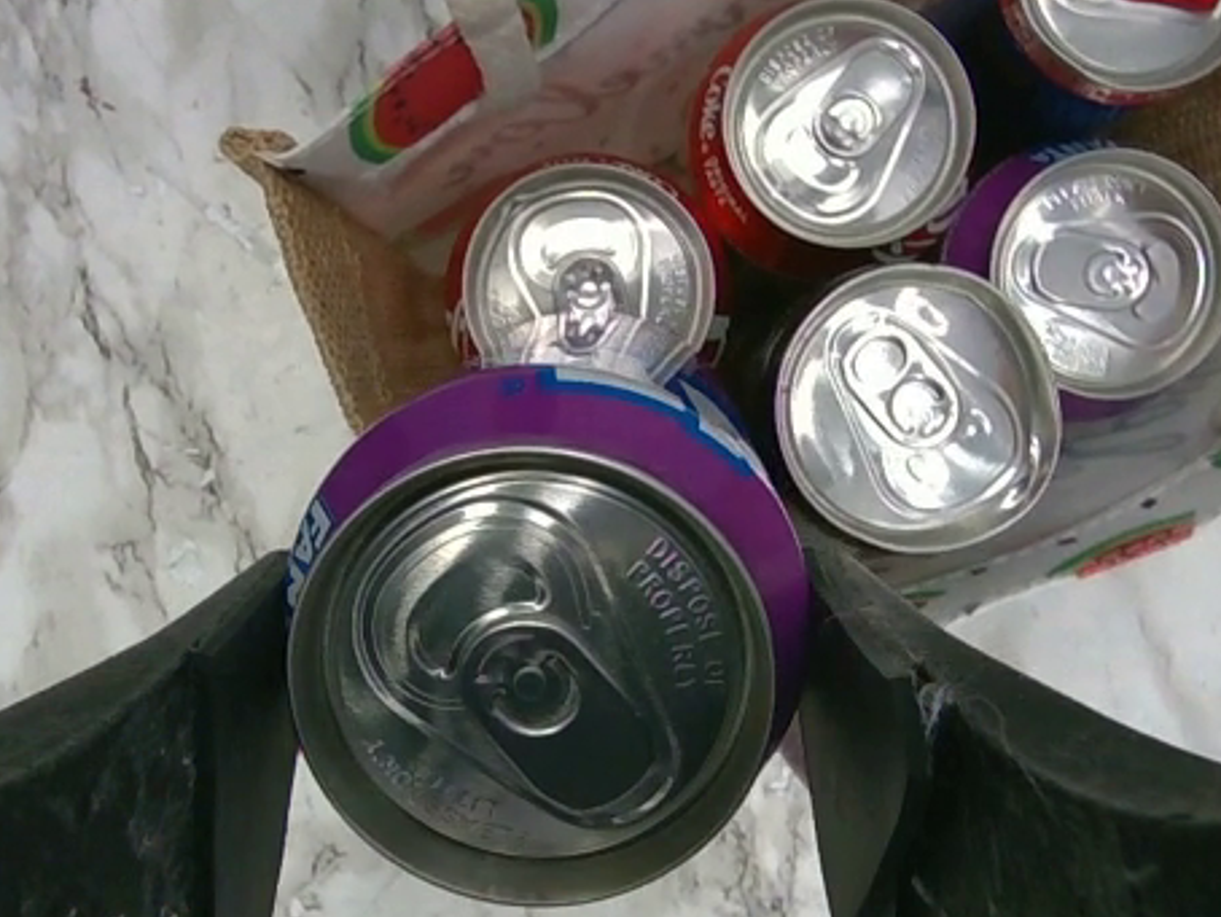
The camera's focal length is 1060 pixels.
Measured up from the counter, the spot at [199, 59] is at 0.0 cm.
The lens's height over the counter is 34.4 cm.
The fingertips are 19.6 cm off the counter.
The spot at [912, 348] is 14.8 cm above the counter.
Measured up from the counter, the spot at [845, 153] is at 11.8 cm.
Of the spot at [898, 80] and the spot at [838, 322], the spot at [838, 322] is higher.
